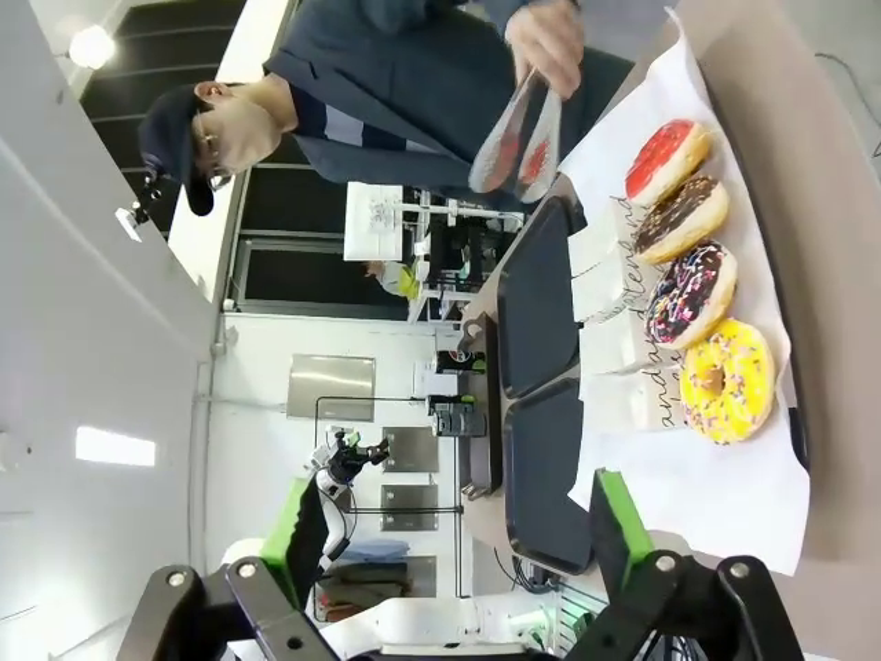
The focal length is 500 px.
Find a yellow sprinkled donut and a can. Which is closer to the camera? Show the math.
Yellow sprinkled donut: at (726, 379), depth ≈ 32.1 cm
Can: at (448, 361), depth ≈ 105.3 cm
Comparison: 32.1 < 105.3
Closer to the camera: yellow sprinkled donut
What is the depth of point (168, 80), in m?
3.274
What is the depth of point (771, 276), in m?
0.289
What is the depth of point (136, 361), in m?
2.525
